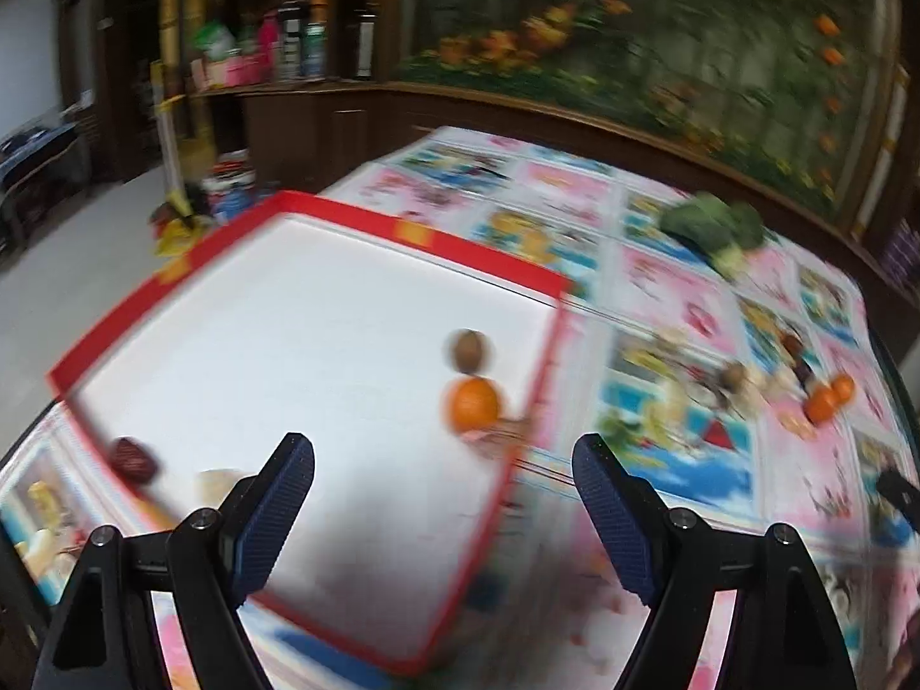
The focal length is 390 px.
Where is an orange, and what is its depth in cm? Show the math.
Pixel: (474, 402)
Endpoints: (446, 409), (499, 398)
Apparent span = √((499 - 446)² + (409 - 398)²) = 54 px
Physical span ≈ 2.6 cm
Depth = focal length · physical span / apparent span = 390 · 2.6 / 54 = 18.8 cm
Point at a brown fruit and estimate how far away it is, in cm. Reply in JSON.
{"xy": [470, 353], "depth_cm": 21.9}
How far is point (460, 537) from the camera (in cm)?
15.9
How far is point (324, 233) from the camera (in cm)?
31.9
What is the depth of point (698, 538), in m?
0.060
